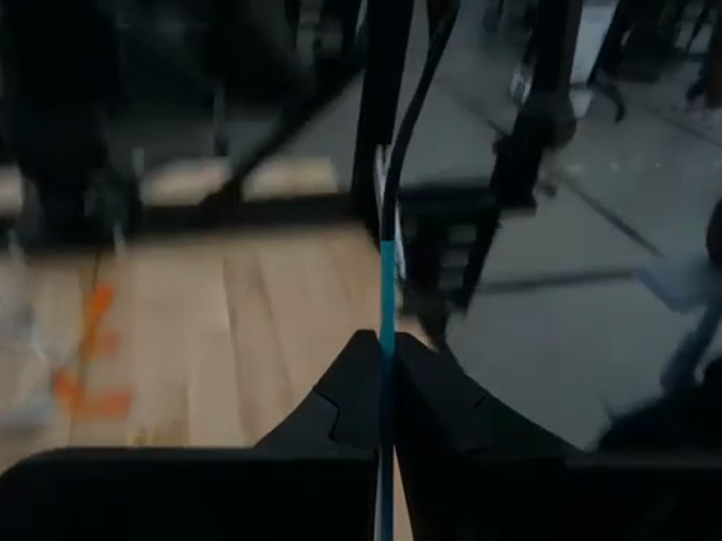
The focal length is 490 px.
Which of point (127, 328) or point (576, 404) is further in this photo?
point (576, 404)

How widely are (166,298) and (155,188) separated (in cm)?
23.6

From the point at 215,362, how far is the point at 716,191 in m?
3.57

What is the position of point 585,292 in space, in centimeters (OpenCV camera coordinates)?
(93.5, 9.1, 205.1)

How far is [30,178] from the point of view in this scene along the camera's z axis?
1.633 feet

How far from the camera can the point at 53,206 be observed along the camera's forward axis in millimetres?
530

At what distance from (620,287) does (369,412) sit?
7.599ft

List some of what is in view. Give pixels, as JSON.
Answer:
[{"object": "thin teal-blue utensil", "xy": [387, 286]}]

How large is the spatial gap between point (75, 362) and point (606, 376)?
167.7cm

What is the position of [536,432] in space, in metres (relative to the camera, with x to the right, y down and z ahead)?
(0.022, 0.021, 0.063)

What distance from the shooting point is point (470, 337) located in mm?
1741

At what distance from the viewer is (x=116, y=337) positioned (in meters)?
0.46

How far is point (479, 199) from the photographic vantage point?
73.5cm

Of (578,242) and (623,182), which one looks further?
(623,182)

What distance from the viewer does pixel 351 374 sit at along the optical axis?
0.08 metres

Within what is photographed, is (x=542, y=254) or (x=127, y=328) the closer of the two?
(x=127, y=328)

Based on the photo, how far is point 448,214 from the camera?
69.6 centimetres

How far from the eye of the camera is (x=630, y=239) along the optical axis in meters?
2.46
